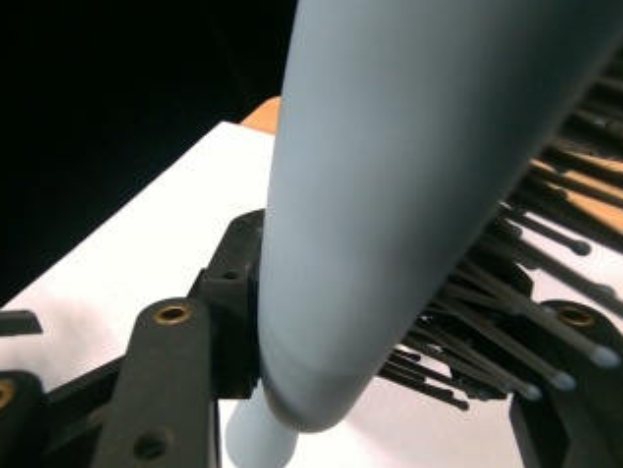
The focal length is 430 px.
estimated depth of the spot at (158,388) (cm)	5.8
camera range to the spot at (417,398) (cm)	28.4
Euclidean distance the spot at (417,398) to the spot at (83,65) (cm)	104.4
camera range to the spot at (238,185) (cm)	50.1
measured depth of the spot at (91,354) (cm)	39.6
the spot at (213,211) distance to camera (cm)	48.3
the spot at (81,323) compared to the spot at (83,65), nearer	spot at (81,323)
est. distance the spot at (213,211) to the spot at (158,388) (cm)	43.7
